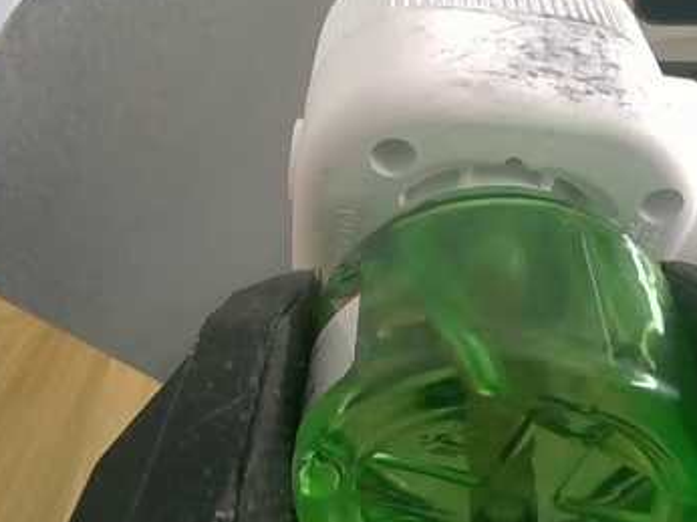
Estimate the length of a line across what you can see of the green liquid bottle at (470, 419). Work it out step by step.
True span: about 4.0 cm
Opposite edges: (292, 484), (681, 344)
Span in pixels = sqrt((681 - 292)^2 + (484 - 344)^2) = 413 px
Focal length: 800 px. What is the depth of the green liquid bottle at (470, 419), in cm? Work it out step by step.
Depth = focal length * true span / span in pixels = 800 * 4.0 / 413 = 7.7 cm
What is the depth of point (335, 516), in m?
0.077
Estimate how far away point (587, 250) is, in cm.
8.2
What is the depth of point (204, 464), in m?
0.062
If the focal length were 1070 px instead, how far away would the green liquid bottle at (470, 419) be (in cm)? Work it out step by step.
Depth = focal length * true span / span in pixels = 1070 * 4.0 / 413 = 10.4 cm
